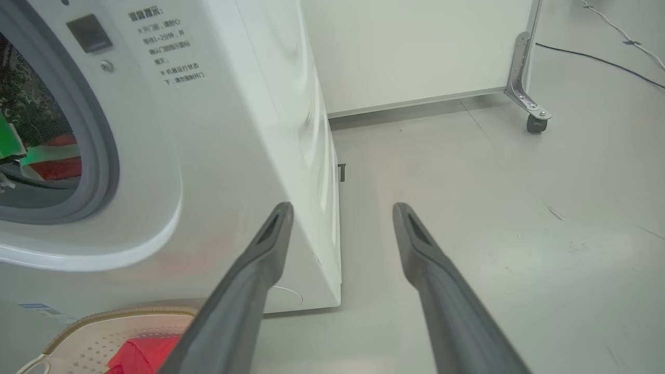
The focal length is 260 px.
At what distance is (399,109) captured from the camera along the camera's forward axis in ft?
3.06

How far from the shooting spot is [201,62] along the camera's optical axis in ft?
0.52

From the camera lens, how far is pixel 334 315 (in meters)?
0.44

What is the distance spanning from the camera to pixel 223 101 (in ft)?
0.58

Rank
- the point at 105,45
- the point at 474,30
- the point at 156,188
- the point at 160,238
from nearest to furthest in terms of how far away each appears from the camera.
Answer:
the point at 105,45, the point at 156,188, the point at 160,238, the point at 474,30

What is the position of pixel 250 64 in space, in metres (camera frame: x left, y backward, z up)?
(0.059, -0.188, 0.089)

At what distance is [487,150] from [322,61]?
1.696 ft

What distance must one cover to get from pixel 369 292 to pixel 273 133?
0.36 metres

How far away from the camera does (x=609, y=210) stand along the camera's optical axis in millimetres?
484

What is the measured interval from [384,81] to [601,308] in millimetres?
693

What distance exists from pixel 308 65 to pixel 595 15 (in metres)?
1.84

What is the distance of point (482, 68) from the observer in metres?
0.73

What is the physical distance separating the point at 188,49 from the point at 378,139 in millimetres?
706

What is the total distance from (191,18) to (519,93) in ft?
2.95

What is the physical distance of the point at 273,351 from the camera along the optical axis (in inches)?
16.32

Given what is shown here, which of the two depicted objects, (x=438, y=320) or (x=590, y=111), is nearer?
(x=438, y=320)

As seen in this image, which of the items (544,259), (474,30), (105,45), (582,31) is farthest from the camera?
(582,31)

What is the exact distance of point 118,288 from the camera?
1.181ft

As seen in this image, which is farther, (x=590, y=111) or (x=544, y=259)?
(x=590, y=111)

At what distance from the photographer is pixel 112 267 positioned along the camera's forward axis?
323mm

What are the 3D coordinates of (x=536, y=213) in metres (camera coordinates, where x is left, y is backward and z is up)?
(-0.424, -0.515, -0.060)

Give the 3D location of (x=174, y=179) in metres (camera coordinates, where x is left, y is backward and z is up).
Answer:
(0.149, -0.244, 0.005)
